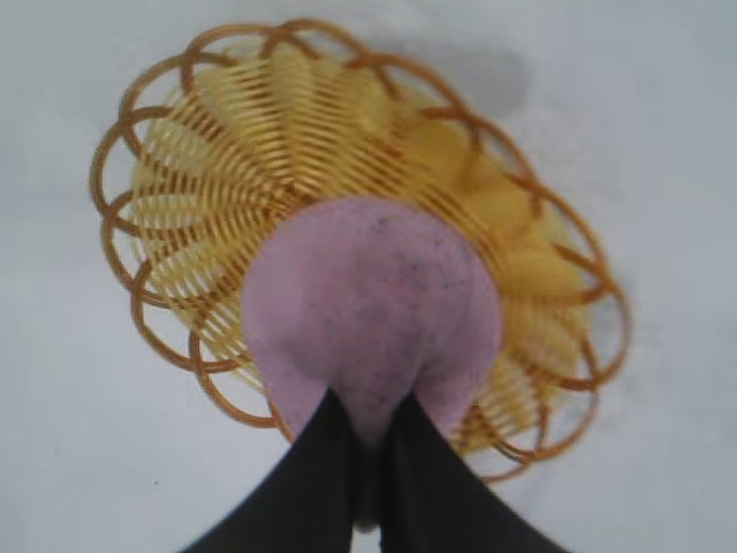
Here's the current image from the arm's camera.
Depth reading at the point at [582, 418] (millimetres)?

220 millimetres

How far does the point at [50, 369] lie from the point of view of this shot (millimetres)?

231 millimetres

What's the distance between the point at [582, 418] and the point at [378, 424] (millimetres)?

144 millimetres

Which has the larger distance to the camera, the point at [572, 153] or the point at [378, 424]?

the point at [572, 153]

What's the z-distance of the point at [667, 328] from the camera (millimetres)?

213 millimetres

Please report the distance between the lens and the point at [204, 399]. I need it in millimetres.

230 millimetres

